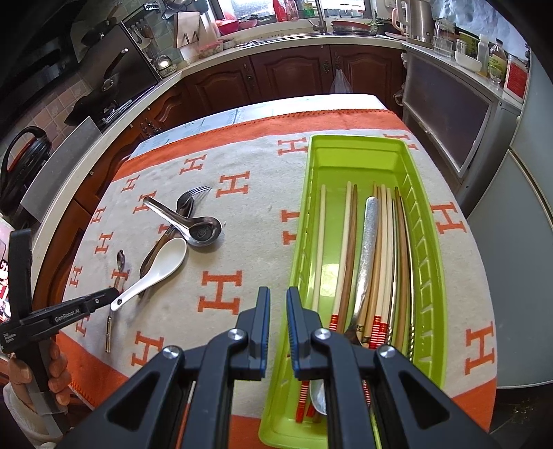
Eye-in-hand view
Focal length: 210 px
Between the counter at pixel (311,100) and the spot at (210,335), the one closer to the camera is the spot at (210,335).
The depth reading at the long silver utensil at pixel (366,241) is 0.186 m.
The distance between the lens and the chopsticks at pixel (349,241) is 0.193 m.
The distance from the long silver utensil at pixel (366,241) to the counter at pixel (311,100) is 0.374 m.
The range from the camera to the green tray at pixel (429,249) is 0.144 m.
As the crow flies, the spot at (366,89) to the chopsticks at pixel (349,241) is 1.018 m.
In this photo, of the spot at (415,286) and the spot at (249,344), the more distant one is the spot at (415,286).
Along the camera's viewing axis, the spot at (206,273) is 0.216 m out.
